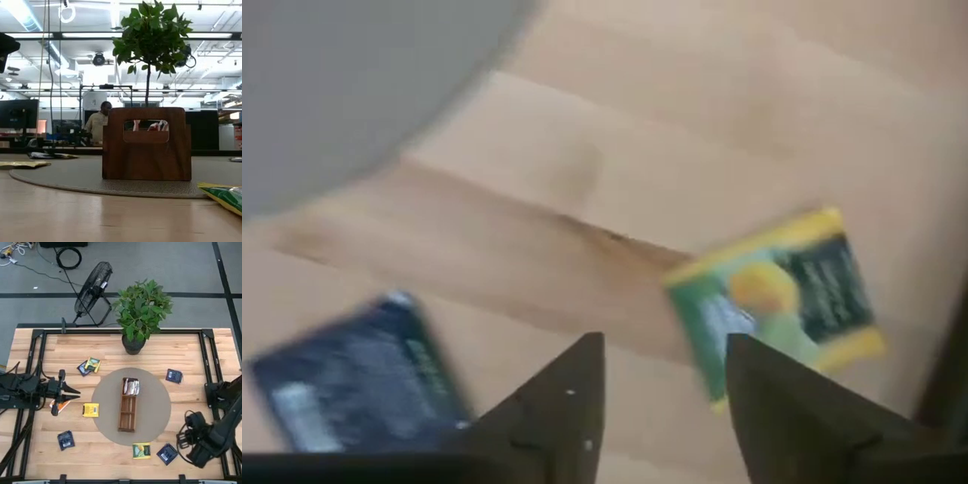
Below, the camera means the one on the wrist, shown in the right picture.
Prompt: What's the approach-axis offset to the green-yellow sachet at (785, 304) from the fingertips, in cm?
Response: The green-yellow sachet at (785, 304) is 8.8 centimeters ahead.

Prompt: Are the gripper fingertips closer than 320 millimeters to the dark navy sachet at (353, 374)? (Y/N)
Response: Y

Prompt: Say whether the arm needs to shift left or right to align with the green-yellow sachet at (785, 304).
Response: Easy: right.

